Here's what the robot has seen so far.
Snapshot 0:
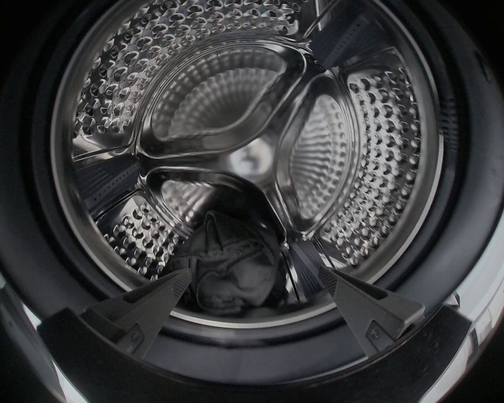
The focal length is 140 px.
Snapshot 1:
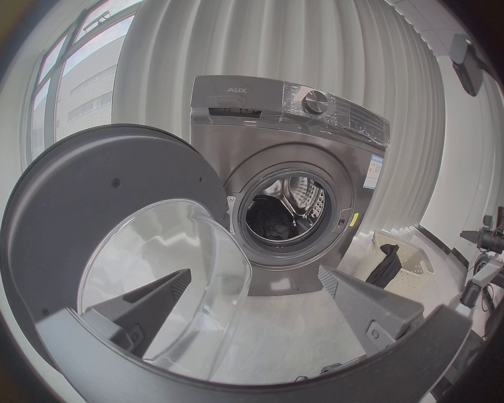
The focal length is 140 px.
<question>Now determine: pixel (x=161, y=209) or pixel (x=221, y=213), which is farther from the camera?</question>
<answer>Pixel (x=221, y=213).</answer>
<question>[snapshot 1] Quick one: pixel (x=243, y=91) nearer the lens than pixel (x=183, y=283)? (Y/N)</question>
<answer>N.</answer>
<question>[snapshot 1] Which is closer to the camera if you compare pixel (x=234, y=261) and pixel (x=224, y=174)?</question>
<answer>Pixel (x=234, y=261).</answer>
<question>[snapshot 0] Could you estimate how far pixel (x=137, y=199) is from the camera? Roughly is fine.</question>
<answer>Approximately 24 centimeters.</answer>
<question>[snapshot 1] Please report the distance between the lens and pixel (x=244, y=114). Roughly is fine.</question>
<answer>Approximately 27 centimeters.</answer>
